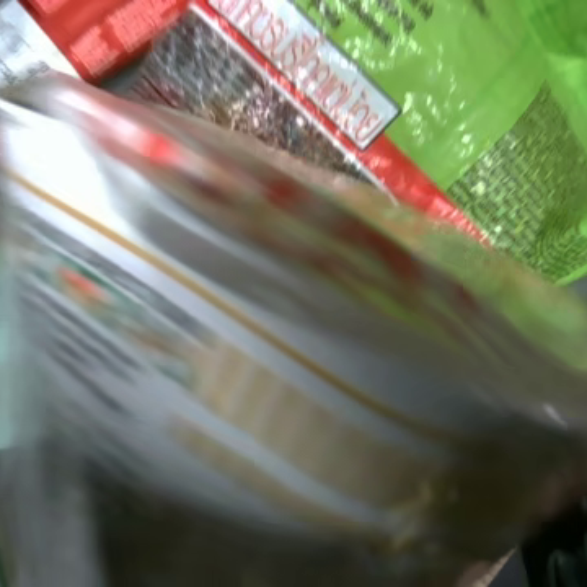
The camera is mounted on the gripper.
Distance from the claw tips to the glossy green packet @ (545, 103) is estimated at 4 in.
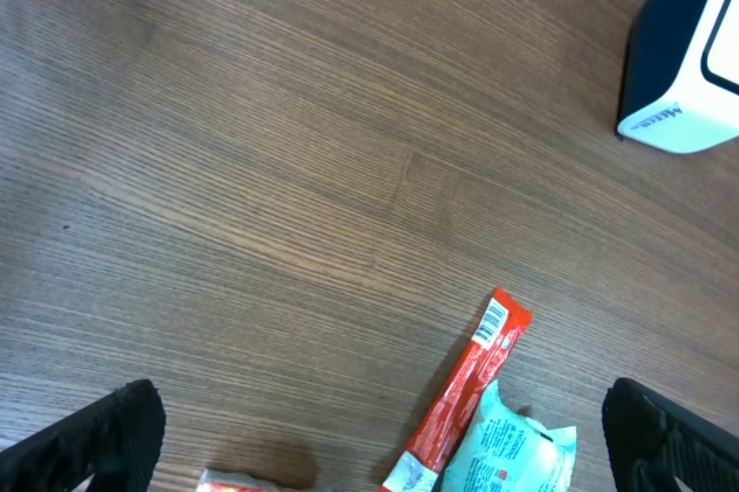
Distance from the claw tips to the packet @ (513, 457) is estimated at 8 in.
